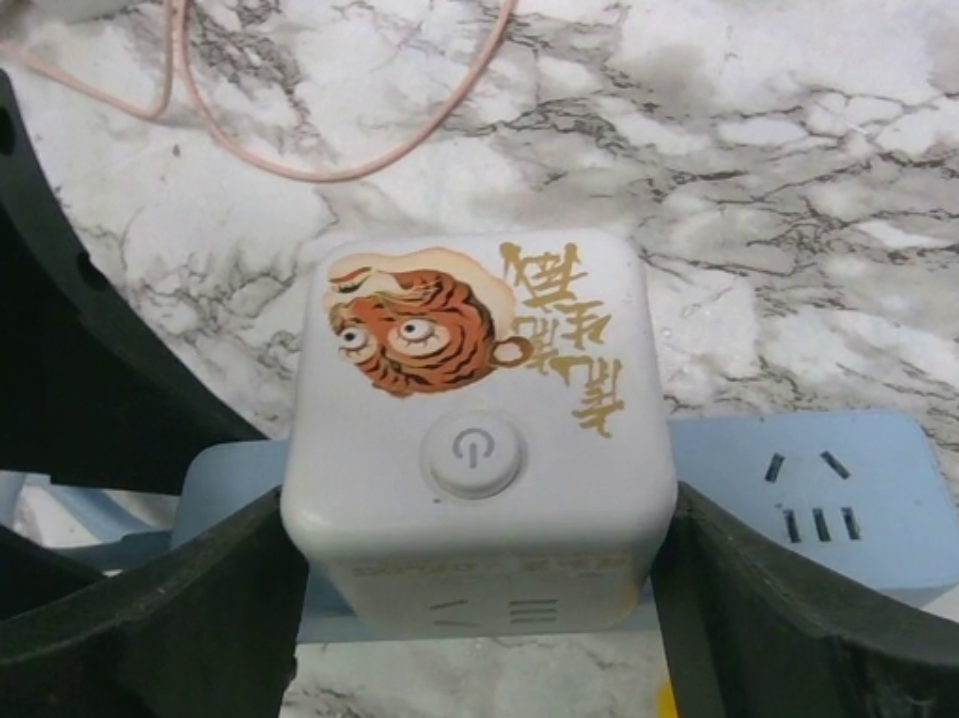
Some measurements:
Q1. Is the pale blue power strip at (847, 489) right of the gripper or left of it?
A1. right

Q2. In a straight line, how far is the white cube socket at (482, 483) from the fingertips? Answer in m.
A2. roughly 0.050 m

